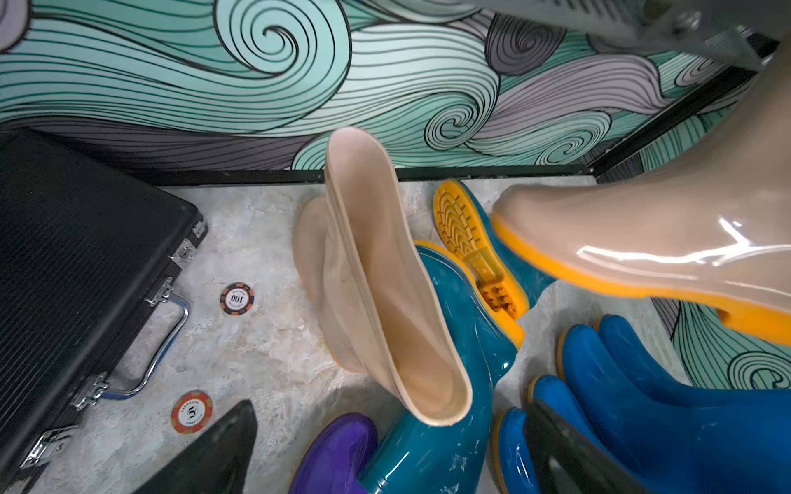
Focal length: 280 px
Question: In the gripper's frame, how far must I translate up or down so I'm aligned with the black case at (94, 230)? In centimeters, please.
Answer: 2.7 centimetres down

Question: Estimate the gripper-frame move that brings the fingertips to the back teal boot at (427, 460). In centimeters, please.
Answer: 4.2 centimetres right, 25.1 centimetres down, 11.8 centimetres forward

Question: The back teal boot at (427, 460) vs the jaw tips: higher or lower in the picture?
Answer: lower

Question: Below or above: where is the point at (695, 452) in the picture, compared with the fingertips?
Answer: below

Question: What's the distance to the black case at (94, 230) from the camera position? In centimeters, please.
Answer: 30.0 centimetres

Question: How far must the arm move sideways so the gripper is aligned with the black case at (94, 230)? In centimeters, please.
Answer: 32.0 centimetres left

